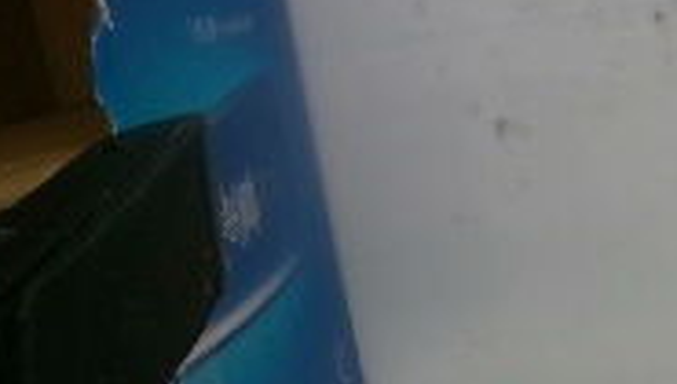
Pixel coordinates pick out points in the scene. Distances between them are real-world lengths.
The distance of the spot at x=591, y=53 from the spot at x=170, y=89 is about 17.7 cm.
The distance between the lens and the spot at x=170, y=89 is 19.2 cm.
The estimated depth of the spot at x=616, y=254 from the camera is 31.9 cm.
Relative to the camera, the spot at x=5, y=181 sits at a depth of 19.6 cm.
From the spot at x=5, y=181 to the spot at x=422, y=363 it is 20.1 cm.
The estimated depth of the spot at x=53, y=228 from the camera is 7.3 cm.
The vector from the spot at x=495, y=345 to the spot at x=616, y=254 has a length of 6.4 cm.
